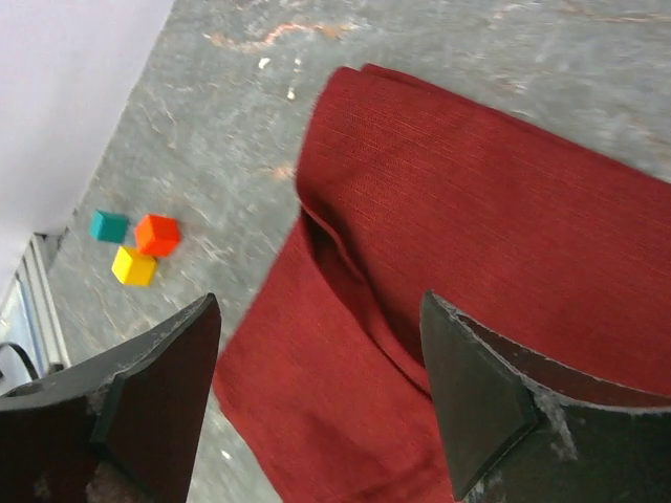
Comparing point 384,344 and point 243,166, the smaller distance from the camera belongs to point 384,344.
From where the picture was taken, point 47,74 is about five hundred one millimetres away.
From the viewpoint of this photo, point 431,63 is two hundred fifty millimetres away.
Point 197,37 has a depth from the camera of four hundred twelve millimetres.
